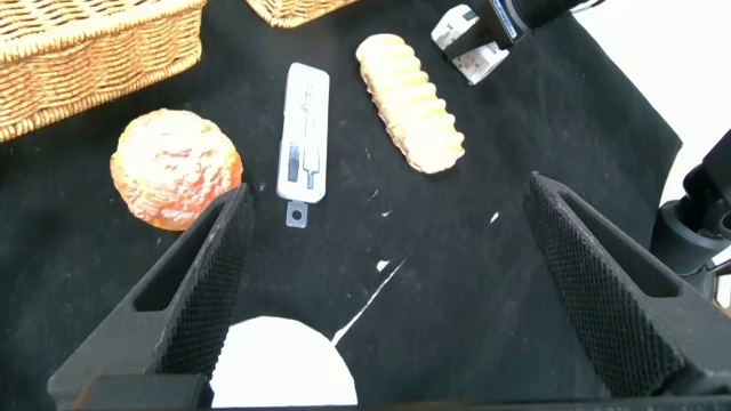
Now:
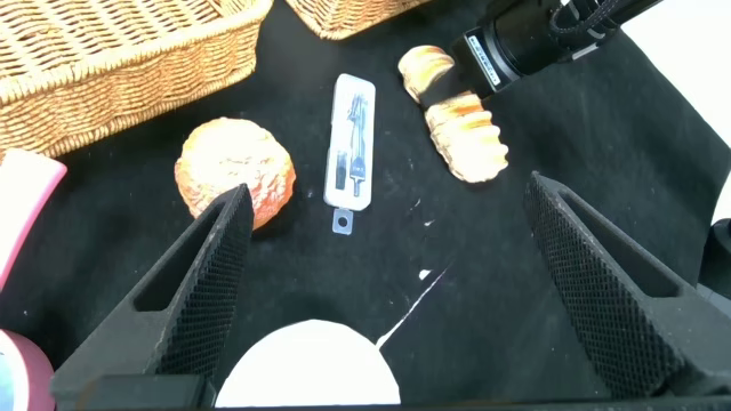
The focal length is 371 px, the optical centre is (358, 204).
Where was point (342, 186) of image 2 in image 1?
[294, 178]
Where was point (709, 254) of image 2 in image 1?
[656, 234]
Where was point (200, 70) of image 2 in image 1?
[137, 58]
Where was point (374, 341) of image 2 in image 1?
[329, 336]
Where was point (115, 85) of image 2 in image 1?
[35, 73]
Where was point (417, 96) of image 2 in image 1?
[373, 85]
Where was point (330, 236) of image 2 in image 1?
[284, 230]
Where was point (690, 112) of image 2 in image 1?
[640, 100]
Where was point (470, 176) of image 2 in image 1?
[427, 167]
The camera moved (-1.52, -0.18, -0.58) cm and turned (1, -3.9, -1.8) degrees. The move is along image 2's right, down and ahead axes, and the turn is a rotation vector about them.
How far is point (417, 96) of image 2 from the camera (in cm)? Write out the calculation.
In image 1: (373, 85)
Lens distortion: small
With the camera's turn undone = (373, 85) rotated by (-1, 3.9, 1.8) degrees = (402, 92)
Shift in x = 402 − 417 = -15 px
Pixels from centre = 402 − 358 = 44 px
Depth = (focal length × move right − pixels from centre × move ahead) / shift = (371 × (-1.52) − 44 × (-0.58)) / (-15) = (-563.92 − (-25.52)) / (-15) = -538.4 / (-15) = 35.9 cm
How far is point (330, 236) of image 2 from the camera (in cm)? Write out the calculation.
In image 1: (284, 230)
Lens distortion: small
With the camera's turn undone = (284, 230) rotated by (-1, 3.9, 1.8) degrees = (309, 234)
Shift in x = 309 − 330 = -21 px
Pixels from centre = 309 − 358 = -49 px
Depth = (focal length × move right − pixels from centre × move ahead) / shift = (371 × (-1.52) − (-49) × (-0.58)) / (-21) = (-563.92 − 28.42) / (-21) = -592.34 / (-21) = 28.2 cm
